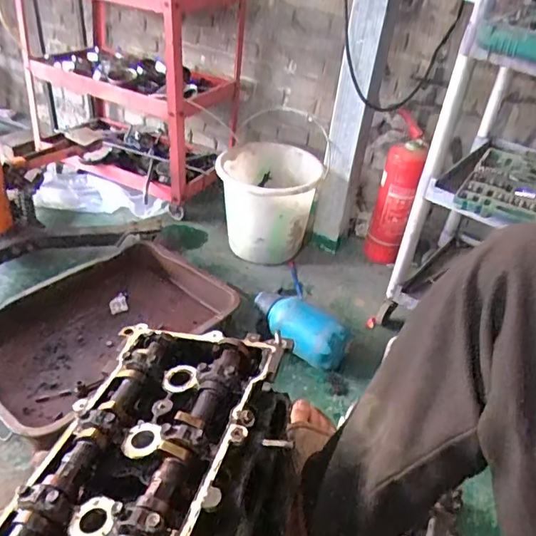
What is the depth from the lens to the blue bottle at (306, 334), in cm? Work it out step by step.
Edges: (255, 298), (344, 355)
Physical size across the view ≈ 29.6 cm
Size in pixels = √((344 - 255)² + (355 - 298)²) = 106 px
Focal length ≈ 500 px
Depth = focal length × physical size / size in pixels = 500 × 29.6 / 106 = 139.6 cm
